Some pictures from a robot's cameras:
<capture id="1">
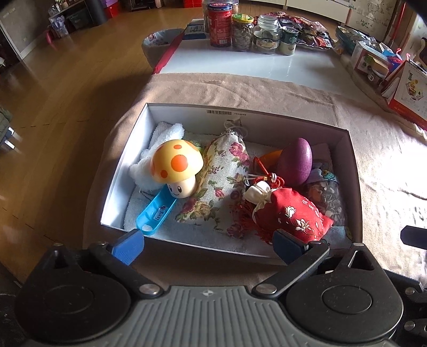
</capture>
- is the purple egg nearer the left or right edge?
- right
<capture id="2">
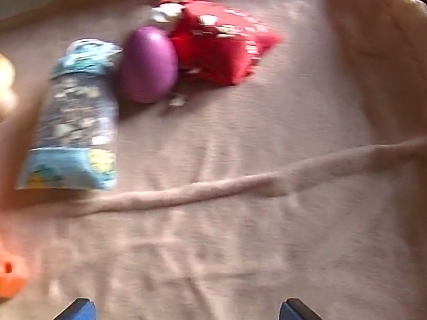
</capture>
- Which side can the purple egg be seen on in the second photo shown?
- left
